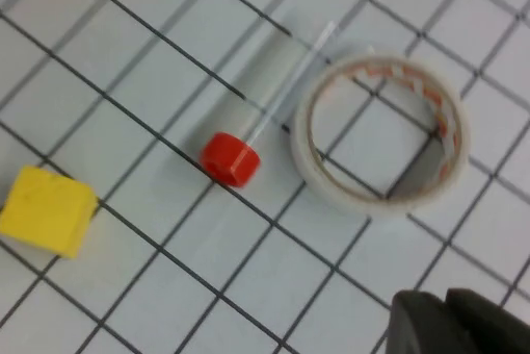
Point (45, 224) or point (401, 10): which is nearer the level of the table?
Point (401, 10) is lower.
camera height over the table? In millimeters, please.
The camera is at 334 millimetres.
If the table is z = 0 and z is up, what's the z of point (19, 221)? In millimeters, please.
Its height is 35 millimetres.
